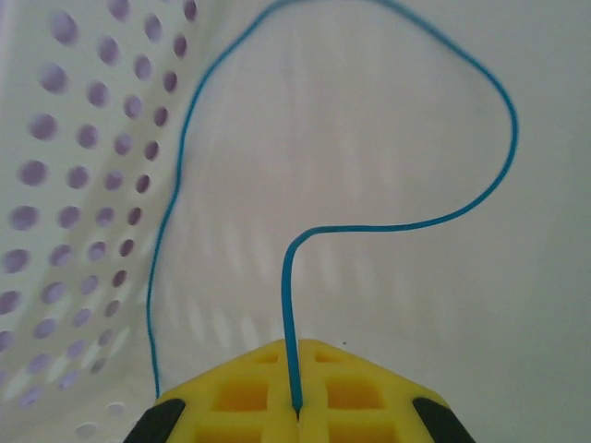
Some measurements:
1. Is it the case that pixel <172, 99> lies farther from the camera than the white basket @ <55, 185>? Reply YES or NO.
YES
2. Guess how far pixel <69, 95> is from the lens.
Looking through the camera, pixel <69, 95> is about 11 centimetres away.
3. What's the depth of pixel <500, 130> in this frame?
The distance between the lens and pixel <500, 130> is 13 centimetres.
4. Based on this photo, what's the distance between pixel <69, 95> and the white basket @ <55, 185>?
The white basket @ <55, 185> lies at a distance from pixel <69, 95> of about 3 centimetres.
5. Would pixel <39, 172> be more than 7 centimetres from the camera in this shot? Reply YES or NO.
YES
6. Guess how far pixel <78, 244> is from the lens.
Pixel <78, 244> is at a depth of 14 centimetres.
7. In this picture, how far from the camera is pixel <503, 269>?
Looking through the camera, pixel <503, 269> is about 13 centimetres away.
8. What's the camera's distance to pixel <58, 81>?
Pixel <58, 81> has a depth from the camera of 11 centimetres.
